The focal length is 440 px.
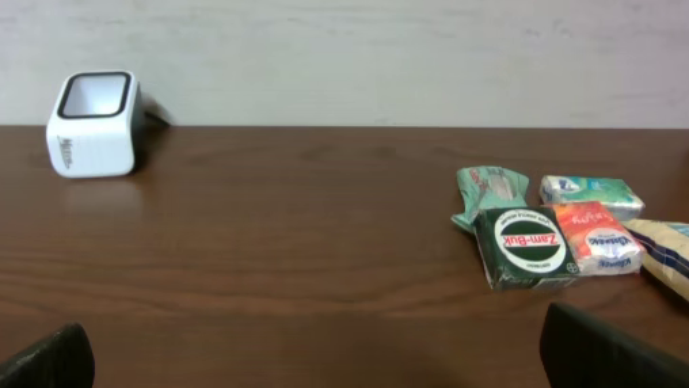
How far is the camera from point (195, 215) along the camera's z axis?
419 millimetres

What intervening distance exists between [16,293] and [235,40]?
0.37 m

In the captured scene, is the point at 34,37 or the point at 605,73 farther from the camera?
the point at 605,73

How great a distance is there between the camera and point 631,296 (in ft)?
1.18

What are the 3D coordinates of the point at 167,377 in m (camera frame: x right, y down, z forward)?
(-0.112, 0.116, 0.268)

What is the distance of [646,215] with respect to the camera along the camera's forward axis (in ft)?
1.52

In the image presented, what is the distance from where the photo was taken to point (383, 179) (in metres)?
0.50

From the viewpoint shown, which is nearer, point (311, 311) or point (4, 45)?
point (311, 311)

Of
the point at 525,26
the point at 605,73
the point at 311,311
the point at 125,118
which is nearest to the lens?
the point at 311,311

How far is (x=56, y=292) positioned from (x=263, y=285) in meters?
0.16

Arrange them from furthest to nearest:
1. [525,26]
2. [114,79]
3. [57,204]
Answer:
[525,26] → [114,79] → [57,204]

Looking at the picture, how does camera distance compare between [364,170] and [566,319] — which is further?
[364,170]

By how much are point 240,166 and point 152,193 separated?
0.10 m

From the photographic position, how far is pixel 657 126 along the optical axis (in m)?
0.65

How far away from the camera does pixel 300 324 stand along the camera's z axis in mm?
313

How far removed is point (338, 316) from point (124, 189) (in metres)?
0.28

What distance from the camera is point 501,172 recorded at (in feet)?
1.50

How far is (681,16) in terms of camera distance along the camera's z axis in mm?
575

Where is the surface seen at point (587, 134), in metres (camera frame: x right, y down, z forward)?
(0.331, -0.081, 0.631)

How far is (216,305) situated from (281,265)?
66 millimetres

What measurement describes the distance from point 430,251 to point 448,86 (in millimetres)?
287

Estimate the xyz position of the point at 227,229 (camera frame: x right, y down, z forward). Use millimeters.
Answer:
(-109, 33, 401)

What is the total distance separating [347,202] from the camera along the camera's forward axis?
1.489 ft
